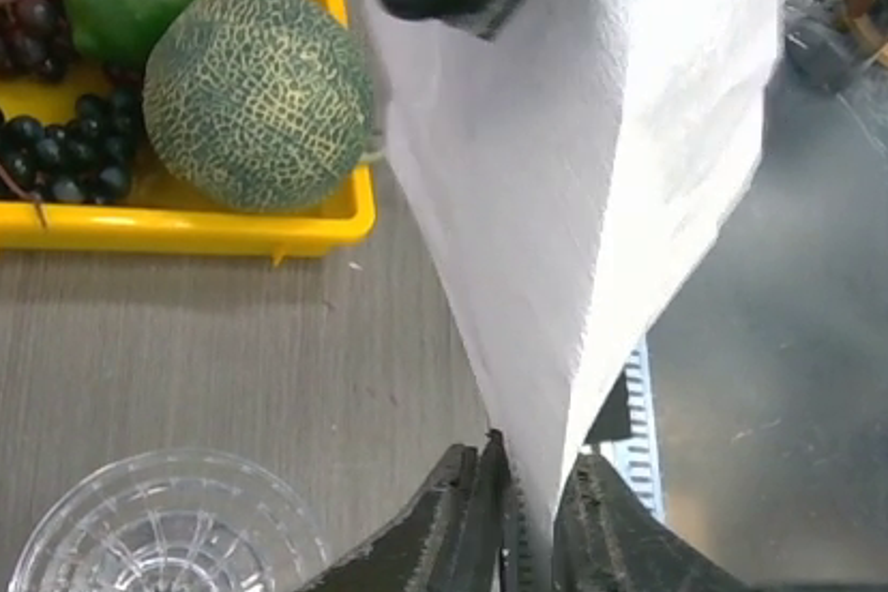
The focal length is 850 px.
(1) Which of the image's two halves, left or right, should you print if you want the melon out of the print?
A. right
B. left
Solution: A
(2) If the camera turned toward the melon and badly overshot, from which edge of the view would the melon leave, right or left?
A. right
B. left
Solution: A
